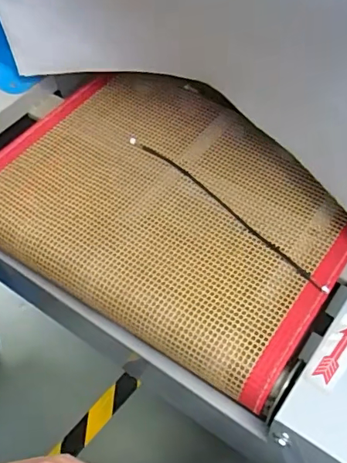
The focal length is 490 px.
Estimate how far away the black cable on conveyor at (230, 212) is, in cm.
50.9
